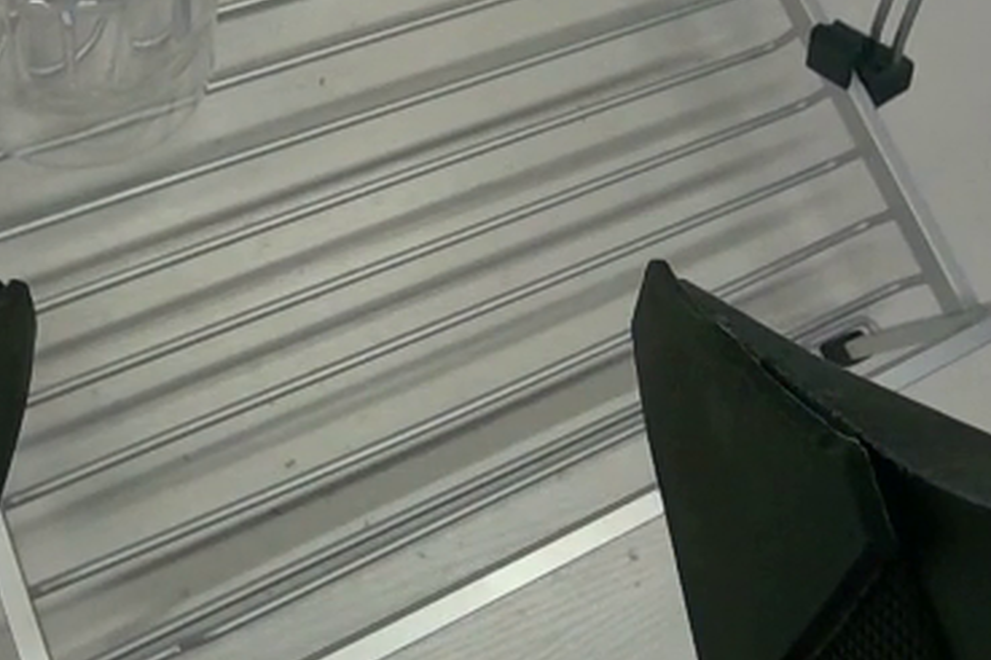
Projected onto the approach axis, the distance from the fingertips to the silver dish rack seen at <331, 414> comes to 95 millimetres.
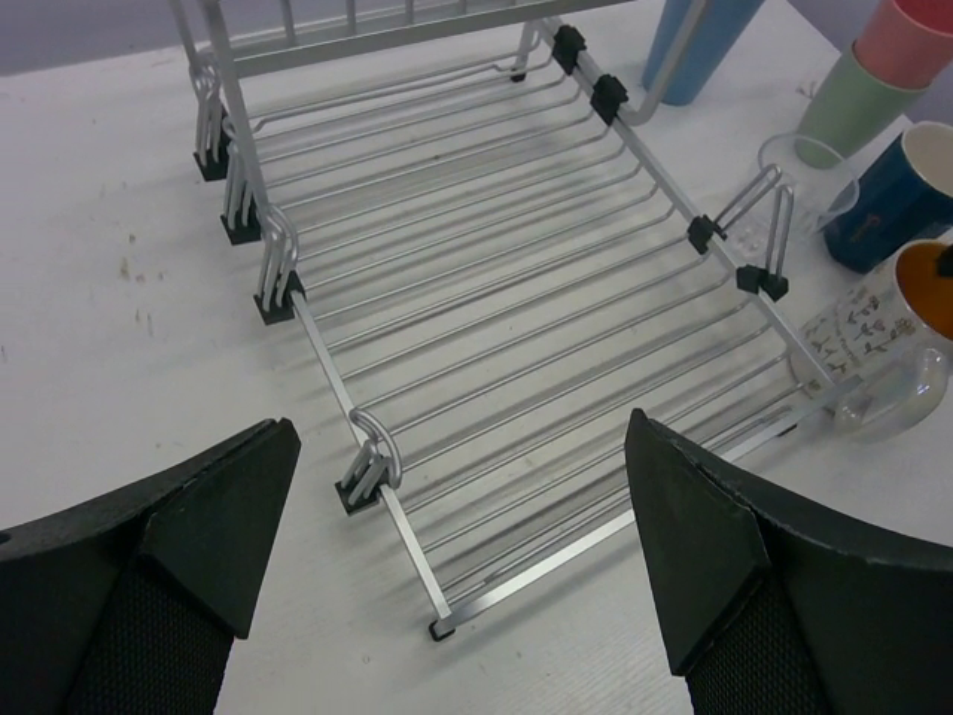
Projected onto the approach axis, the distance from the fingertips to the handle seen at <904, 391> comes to 151 millimetres.
